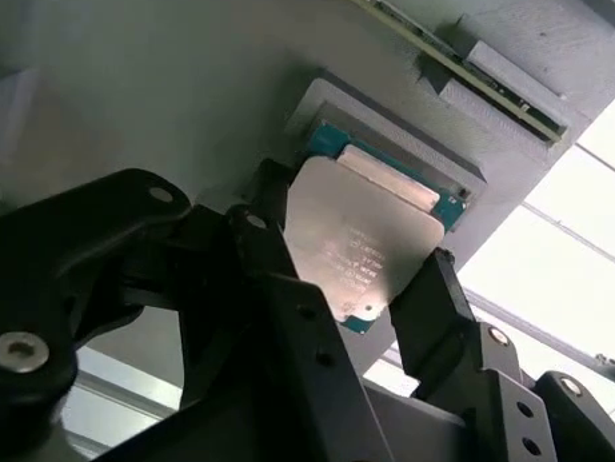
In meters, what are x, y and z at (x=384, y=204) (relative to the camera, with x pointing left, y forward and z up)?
(-0.020, 0.136, 0.007)

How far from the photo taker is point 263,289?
8.7 cm

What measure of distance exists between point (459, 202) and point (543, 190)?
0.04 m

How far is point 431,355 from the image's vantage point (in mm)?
127

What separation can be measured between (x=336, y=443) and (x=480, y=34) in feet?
0.39

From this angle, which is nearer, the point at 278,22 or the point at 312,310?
the point at 312,310

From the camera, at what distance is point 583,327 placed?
0.19 m

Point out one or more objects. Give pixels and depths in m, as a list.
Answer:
- fixture plate (158, 59): 0.148 m
- small flat square cpu (355, 239): 0.141 m

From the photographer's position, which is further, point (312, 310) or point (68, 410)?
point (68, 410)

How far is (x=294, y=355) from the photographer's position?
0.244ft

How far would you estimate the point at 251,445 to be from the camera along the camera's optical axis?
0.07 metres

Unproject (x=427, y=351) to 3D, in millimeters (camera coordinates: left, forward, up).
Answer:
(-30, 129, -30)

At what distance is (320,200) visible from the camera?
13.5 centimetres

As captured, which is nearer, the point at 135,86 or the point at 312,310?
the point at 312,310

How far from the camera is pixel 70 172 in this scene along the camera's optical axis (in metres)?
0.17

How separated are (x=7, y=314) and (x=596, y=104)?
5.94 inches

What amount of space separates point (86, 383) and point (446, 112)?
180 millimetres

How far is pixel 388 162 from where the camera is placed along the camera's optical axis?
0.448ft
